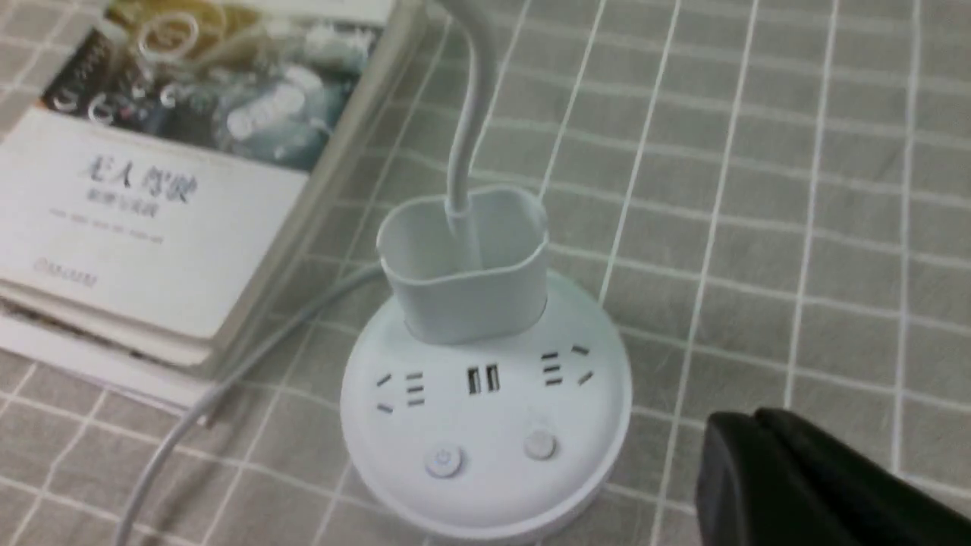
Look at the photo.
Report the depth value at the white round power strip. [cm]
29.9 cm
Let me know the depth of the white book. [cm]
36.8 cm
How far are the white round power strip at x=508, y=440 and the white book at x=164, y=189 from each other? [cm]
22.8 cm
